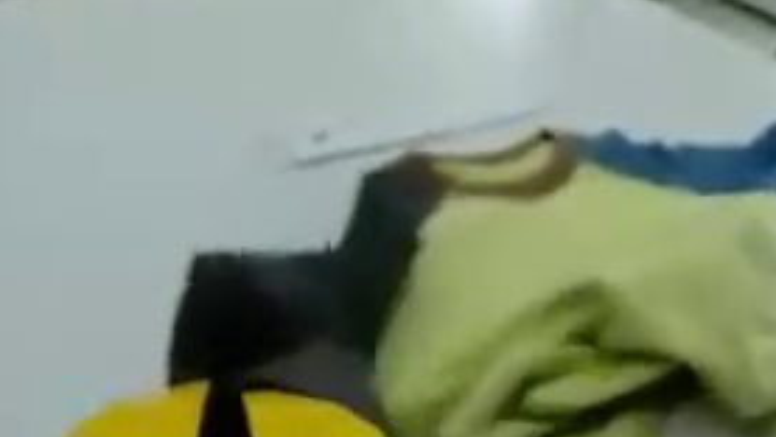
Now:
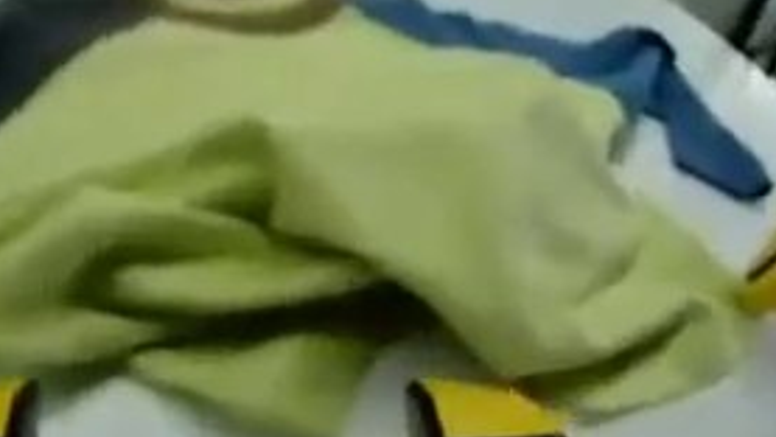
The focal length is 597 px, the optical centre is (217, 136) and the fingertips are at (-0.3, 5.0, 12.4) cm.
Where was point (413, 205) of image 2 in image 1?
[695, 320]
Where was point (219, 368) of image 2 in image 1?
out of view
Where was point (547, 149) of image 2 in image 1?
[755, 264]
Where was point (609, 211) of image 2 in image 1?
out of view
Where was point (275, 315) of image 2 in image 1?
[613, 403]
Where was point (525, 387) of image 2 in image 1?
[754, 426]
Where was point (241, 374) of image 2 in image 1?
out of view
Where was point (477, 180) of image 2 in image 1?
[727, 296]
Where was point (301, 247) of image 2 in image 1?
[618, 356]
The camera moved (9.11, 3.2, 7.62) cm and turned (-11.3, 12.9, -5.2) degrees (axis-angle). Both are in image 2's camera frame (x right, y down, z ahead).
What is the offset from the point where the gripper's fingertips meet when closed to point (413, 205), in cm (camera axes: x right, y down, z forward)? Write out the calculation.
Match in image 1: (695, 320)
Lens distortion: too large to triangulate
Estimated depth ≈ 15.2 cm
Right of the camera ≈ 5.2 cm
Down from the camera ≈ 1.8 cm
Offset = (right, down, depth) − fingertips = (5.2, 1.8, 15.2) − (-0.3, 5.0, 12.4) = (5.5, -3.2, 2.8) cm
Between the fingers? no
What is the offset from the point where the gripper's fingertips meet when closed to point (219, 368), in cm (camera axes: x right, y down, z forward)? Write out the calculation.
Match in image 1: out of view, so can't triangulate
Estimated depth ≈ 15.3 cm
Right of the camera ≈ 0.1 cm
Down from the camera ≈ 6.3 cm
Offset = (right, down, depth) − fingertips = (0.1, 6.3, 15.3) − (-0.3, 5.0, 12.4) = (0.4, 1.3, 2.9) cm
Between the fingers? no
